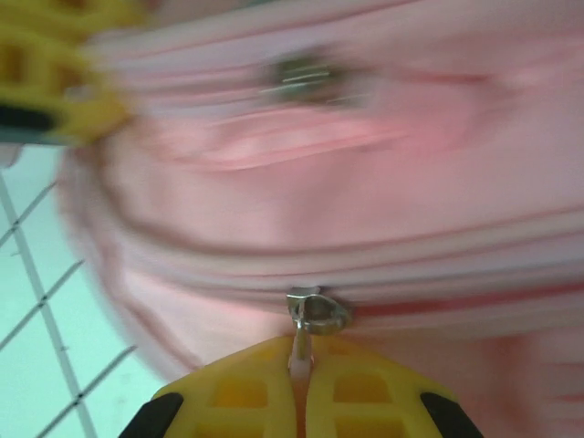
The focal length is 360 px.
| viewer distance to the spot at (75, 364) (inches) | 12 |
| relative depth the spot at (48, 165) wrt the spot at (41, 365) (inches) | 2 |
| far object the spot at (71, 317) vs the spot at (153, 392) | spot at (71, 317) |
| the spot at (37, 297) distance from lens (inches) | 13 |
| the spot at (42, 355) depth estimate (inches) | 12 |
